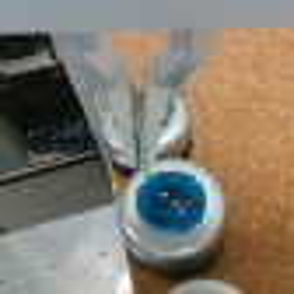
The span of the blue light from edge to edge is 3.8 cm.
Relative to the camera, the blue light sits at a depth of 21.3 cm.
